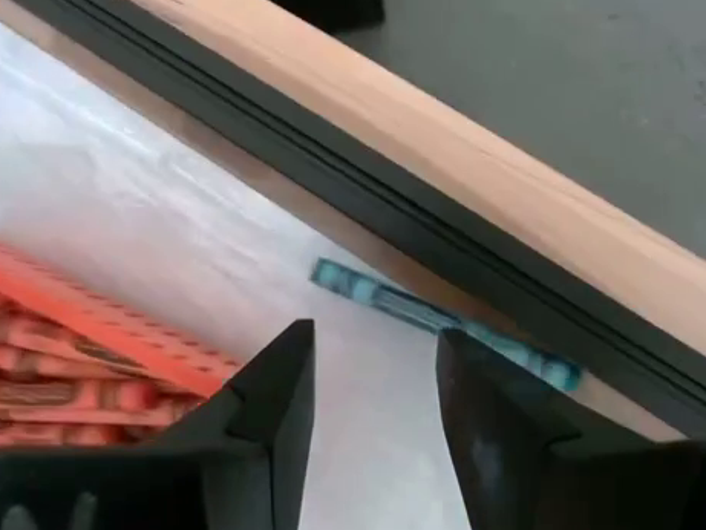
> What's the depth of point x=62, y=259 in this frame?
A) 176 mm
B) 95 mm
A
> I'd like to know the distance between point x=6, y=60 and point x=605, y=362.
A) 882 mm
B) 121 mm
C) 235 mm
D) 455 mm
C
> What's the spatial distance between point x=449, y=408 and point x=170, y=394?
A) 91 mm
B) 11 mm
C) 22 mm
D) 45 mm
A
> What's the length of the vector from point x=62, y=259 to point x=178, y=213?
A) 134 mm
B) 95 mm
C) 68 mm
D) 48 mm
D
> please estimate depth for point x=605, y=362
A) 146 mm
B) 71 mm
A
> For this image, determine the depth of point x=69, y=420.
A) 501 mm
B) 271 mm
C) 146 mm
C
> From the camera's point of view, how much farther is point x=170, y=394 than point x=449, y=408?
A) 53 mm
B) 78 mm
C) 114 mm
A
